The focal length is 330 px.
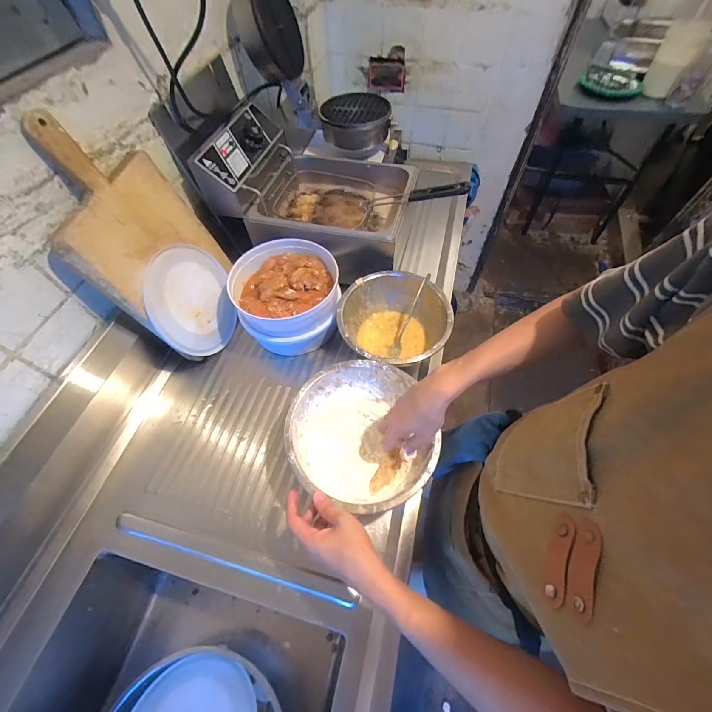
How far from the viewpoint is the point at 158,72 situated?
57.7cm

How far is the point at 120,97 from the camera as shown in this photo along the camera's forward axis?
1.724ft

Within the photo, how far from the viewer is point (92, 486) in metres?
0.564

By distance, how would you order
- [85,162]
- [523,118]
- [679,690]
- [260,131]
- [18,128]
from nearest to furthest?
1. [679,690]
2. [18,128]
3. [85,162]
4. [260,131]
5. [523,118]

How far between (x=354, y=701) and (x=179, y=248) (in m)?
0.749

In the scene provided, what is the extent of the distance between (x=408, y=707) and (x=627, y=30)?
318.3 centimetres

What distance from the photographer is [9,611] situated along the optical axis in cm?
47.2

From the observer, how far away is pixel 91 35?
489 millimetres

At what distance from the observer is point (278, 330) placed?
600 mm

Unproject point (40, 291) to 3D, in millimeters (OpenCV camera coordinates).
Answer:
(-454, -93, 470)

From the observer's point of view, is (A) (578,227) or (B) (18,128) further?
(A) (578,227)

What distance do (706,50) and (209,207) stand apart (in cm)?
201.8

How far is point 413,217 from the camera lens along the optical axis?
714 millimetres

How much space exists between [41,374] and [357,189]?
73.5cm

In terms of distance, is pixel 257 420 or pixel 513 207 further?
pixel 513 207

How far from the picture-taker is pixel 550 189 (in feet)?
6.377

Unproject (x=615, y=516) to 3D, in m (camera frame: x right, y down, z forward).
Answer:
(0.185, 0.114, 0.233)

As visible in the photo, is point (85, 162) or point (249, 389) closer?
point (85, 162)

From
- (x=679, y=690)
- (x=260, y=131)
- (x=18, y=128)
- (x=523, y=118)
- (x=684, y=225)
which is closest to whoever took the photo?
(x=679, y=690)

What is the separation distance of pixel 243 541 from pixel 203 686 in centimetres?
25.8

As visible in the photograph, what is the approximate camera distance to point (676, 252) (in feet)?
0.908

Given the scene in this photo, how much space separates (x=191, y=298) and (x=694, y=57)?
2.156 meters

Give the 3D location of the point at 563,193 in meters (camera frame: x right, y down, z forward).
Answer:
(1.263, -0.987, 1.987)
